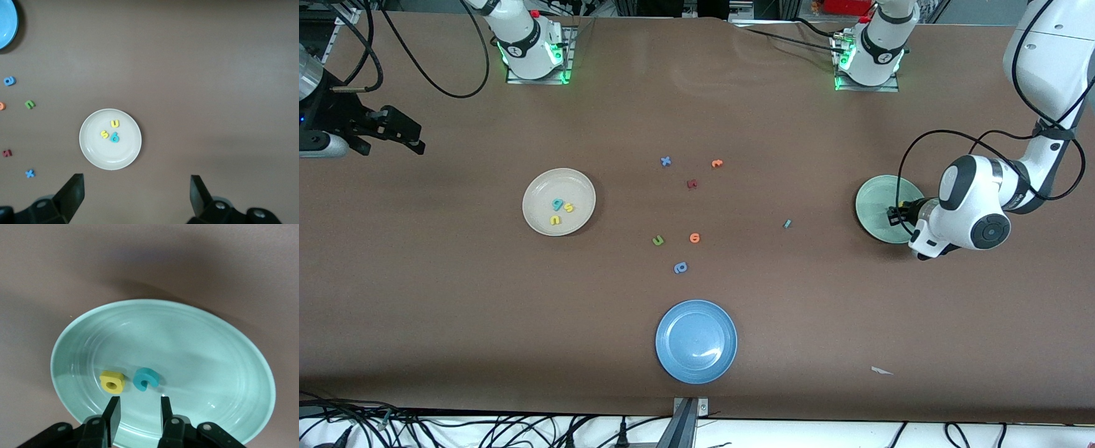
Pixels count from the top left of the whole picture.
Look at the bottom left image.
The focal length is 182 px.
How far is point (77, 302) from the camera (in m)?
0.154
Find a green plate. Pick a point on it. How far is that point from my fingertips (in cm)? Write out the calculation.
Where the fingertips would meet: pixel (139, 406), depth ~ 16.4 cm
Green plate: pixel (196, 350), depth ~ 15.5 cm
Forward = object depth - fingertip depth = 15.5 - 16.4 = -0.9 cm
Right of the fingertips ~ 4.9 cm
Down from the fingertips ~ -5.1 cm
Distance = sqrt(forward**2 + right**2 + down**2) = sqrt((-0.9)**2 + 4.9**2 + (-5.1)**2) = 7.1 cm
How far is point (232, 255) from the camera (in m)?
0.117
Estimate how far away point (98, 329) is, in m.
0.155
